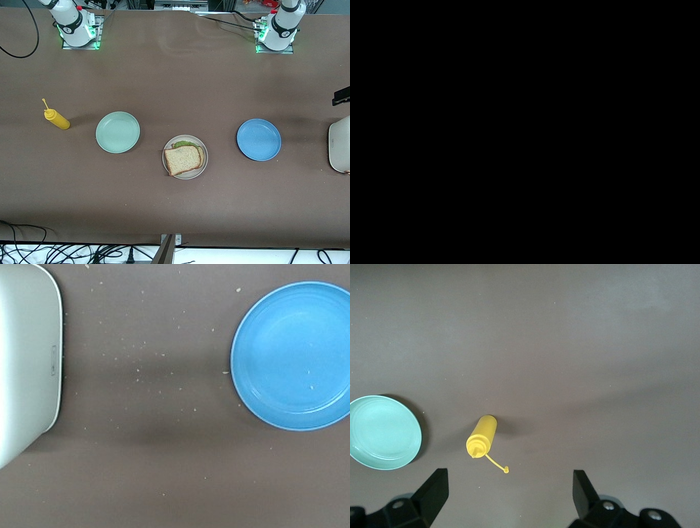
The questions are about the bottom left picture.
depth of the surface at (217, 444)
about 0.573m
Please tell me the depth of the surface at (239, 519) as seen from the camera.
about 0.605m
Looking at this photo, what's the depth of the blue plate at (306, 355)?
about 0.524m
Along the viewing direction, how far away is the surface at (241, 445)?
about 0.572m
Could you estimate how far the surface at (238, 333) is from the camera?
about 0.508m
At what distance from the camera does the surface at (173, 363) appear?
about 0.545m
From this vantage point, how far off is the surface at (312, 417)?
about 0.540m
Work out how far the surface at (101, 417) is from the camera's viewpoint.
about 0.572m
